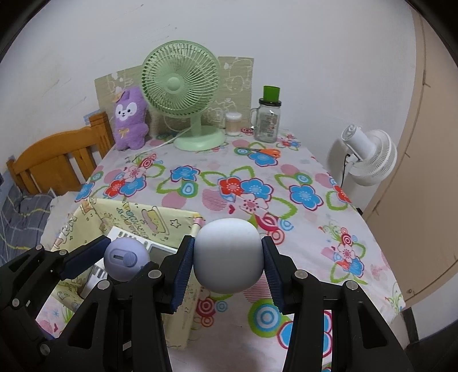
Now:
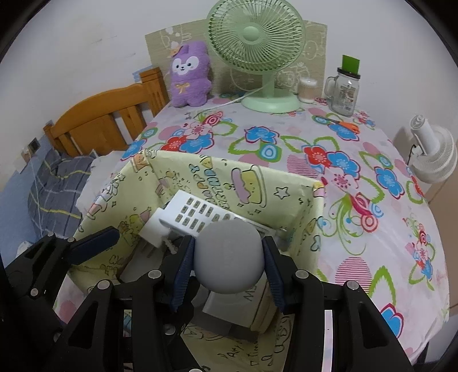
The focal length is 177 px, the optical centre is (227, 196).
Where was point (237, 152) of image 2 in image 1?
[163, 191]
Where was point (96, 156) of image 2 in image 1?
[54, 196]
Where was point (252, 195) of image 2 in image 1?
[158, 227]
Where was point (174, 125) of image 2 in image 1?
[116, 168]
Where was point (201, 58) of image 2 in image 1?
[139, 104]
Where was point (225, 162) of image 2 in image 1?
[137, 205]
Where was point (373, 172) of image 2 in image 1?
[287, 191]
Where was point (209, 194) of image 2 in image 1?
[133, 228]
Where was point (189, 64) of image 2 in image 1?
[129, 110]
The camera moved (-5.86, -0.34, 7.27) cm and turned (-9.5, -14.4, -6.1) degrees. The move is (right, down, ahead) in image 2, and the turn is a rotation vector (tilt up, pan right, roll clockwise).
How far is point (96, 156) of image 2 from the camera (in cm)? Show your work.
In image 1: (54, 196)
Lens distortion: too large to triangulate
Depth by eye: about 73.8 cm
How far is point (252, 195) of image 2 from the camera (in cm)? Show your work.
In image 1: (158, 227)
Lens distortion: too large to triangulate
Depth by eye: about 16.5 cm
